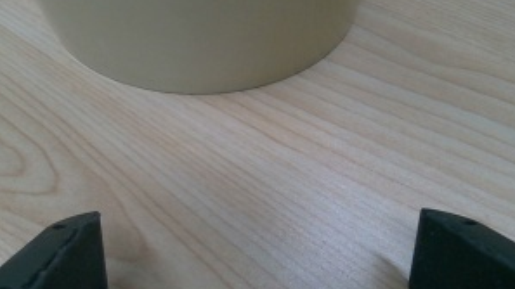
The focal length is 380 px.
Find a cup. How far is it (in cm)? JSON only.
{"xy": [198, 44], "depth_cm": 11.6}
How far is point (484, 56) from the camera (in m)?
0.14
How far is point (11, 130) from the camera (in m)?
0.13
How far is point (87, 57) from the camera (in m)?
0.14
